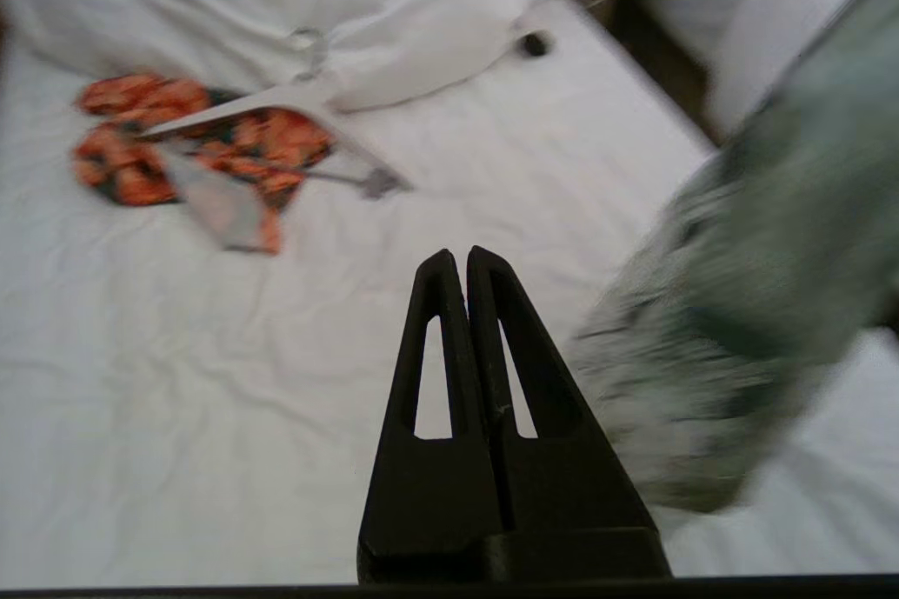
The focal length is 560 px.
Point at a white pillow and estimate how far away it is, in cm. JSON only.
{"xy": [416, 28], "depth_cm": 92.3}
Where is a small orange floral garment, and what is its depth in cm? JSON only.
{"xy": [143, 100], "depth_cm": 94.5}
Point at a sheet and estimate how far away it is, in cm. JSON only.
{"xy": [150, 410], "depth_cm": 65.7}
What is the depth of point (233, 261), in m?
0.801
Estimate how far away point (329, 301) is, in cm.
75.5
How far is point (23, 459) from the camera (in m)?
0.621
